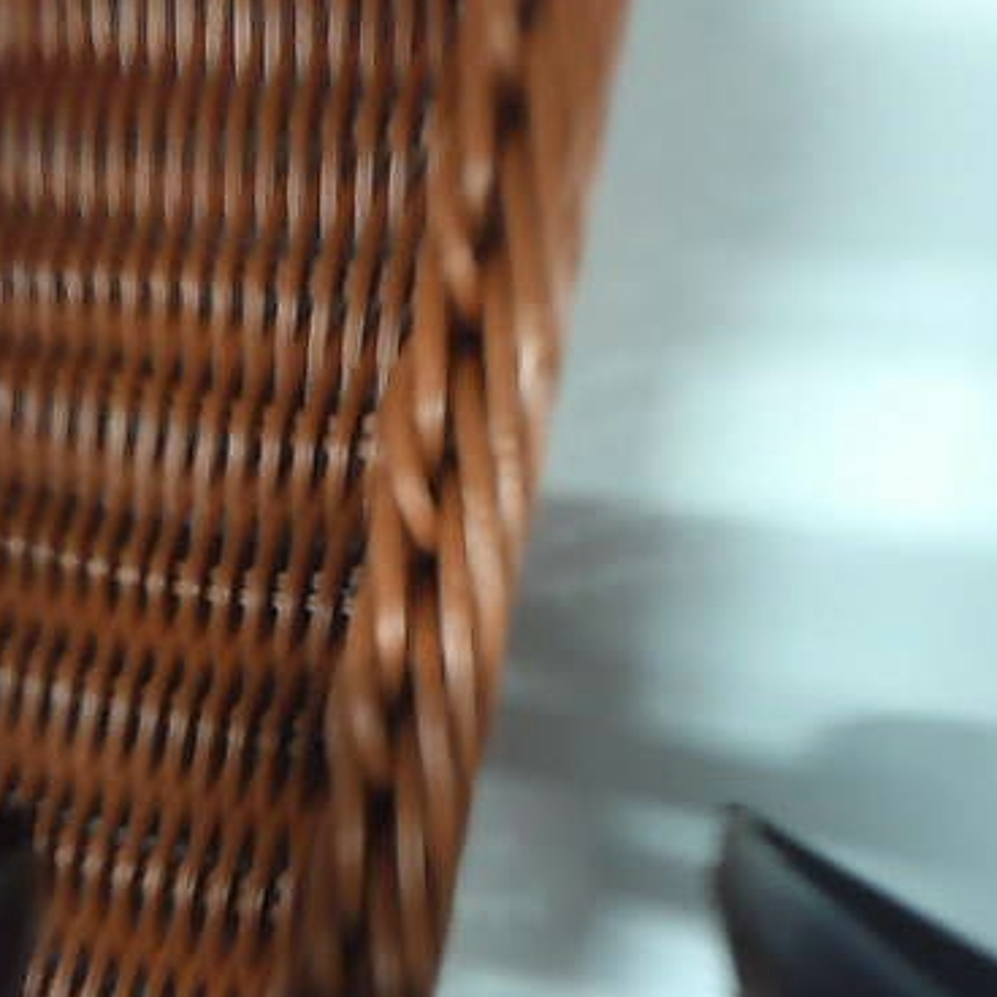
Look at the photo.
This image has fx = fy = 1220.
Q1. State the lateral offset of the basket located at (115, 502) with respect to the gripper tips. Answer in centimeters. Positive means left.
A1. +4.4

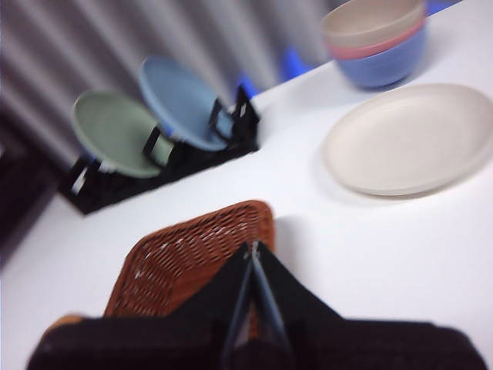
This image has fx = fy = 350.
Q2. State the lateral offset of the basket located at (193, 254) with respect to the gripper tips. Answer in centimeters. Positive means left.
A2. +7.4

